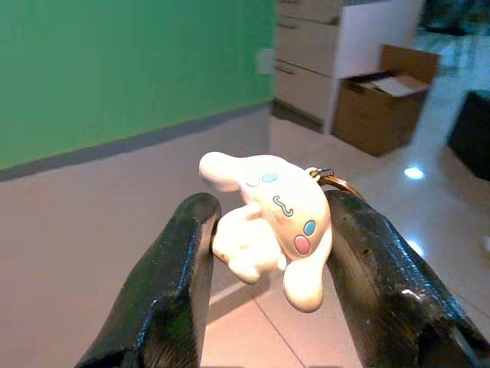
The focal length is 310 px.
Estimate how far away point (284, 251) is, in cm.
8.7
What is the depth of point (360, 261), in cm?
7.0
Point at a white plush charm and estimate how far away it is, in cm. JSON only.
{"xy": [281, 222], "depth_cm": 8.5}
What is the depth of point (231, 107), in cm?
57.2
